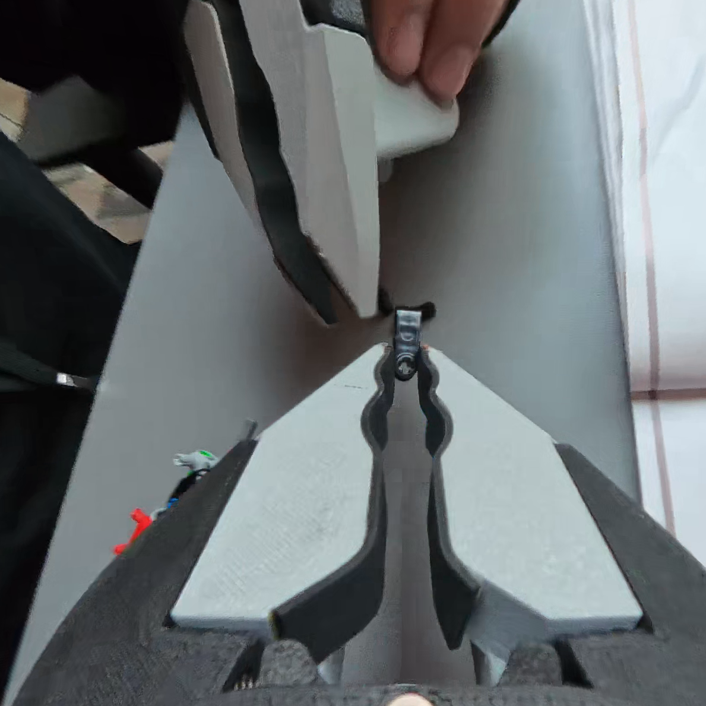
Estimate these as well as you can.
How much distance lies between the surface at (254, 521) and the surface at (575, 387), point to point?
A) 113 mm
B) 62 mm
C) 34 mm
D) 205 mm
A) 113 mm
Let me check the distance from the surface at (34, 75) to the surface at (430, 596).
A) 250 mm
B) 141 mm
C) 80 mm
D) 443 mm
D) 443 mm
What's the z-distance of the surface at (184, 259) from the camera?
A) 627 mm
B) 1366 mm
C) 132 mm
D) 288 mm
D) 288 mm
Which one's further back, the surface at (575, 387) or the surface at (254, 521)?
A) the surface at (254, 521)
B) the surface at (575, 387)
B) the surface at (575, 387)
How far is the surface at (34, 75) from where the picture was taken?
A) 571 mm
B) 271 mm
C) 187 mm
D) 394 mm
D) 394 mm
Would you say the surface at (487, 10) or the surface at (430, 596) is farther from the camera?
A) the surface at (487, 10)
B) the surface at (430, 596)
B) the surface at (430, 596)
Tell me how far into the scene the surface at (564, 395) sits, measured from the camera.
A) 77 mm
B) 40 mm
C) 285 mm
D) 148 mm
D) 148 mm
